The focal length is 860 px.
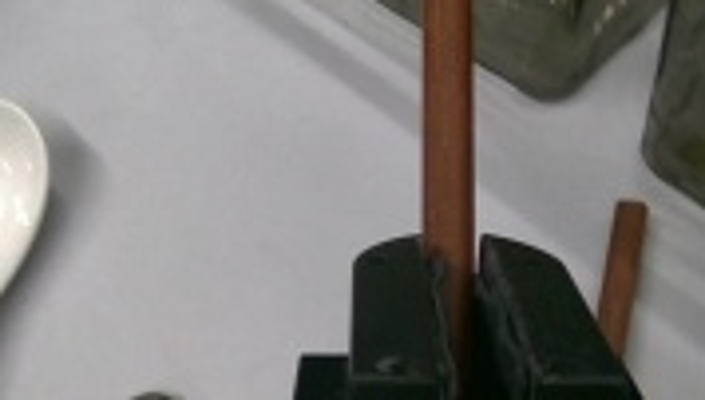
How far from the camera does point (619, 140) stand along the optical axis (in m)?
0.228

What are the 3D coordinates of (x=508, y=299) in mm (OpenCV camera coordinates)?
(16, 10, 88)

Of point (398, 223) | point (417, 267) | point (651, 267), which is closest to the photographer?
point (417, 267)

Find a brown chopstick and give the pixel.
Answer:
(445, 5)

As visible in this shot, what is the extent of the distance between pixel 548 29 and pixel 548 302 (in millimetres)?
144

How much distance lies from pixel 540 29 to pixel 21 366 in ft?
0.522

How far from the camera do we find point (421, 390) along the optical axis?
0.241 ft

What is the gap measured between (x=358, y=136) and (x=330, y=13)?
51 millimetres

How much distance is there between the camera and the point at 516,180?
0.227 metres

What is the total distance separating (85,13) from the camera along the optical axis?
296mm

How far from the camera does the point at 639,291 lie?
0.203m

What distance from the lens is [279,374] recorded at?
0.683ft

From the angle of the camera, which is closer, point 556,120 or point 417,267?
point 417,267

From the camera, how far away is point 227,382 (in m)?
0.210

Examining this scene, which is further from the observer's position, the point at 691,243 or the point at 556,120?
the point at 556,120

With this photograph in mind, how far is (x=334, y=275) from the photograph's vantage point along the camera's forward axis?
22.1 cm

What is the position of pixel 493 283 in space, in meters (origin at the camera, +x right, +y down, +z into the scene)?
(0.015, 0.009, 0.093)

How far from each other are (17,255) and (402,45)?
12.5 cm
